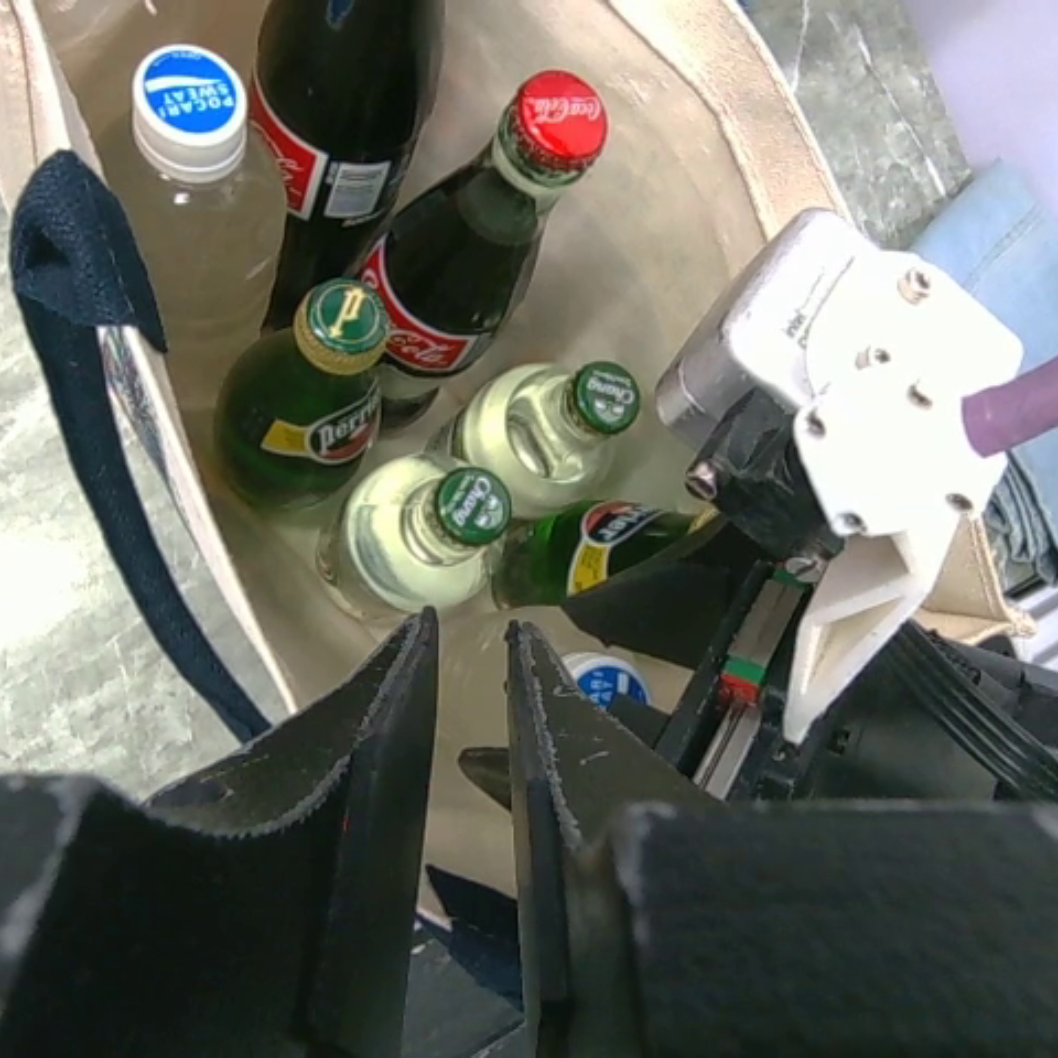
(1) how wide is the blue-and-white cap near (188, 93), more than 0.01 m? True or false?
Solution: True
